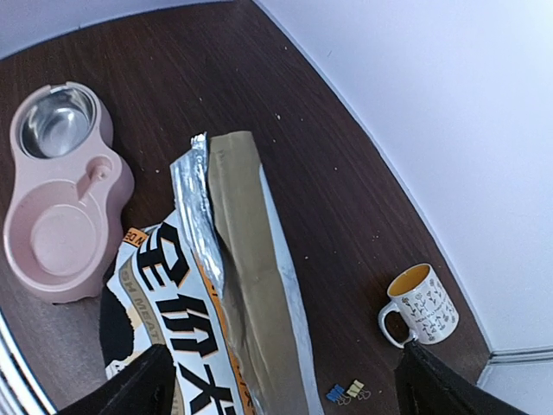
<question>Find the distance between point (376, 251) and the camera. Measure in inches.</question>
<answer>Approx. 19.5 inches.</answer>
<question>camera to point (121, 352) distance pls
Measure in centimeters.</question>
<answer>Approx. 19.0 centimeters.</answer>
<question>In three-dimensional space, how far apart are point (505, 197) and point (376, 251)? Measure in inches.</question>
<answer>Approx. 11.0 inches.</answer>
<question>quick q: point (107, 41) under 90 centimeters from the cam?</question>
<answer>Yes.</answer>
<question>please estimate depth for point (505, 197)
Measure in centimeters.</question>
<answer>Approx. 44.3 centimeters.</answer>
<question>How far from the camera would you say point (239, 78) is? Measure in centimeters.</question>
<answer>Approx. 50.8 centimeters.</answer>
